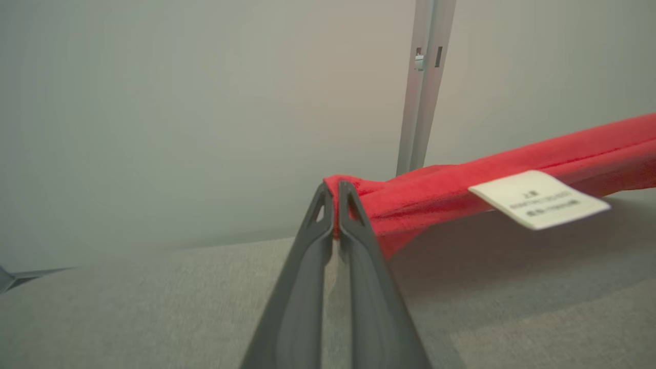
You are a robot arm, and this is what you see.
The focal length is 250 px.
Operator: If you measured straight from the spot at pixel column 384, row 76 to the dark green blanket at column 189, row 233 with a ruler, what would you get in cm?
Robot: no dark green blanket in view
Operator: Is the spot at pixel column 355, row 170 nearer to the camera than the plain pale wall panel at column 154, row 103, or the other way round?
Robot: the plain pale wall panel at column 154, row 103
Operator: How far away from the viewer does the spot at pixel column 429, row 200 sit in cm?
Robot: 11.0 centimetres
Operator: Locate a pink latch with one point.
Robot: no pink latch in view
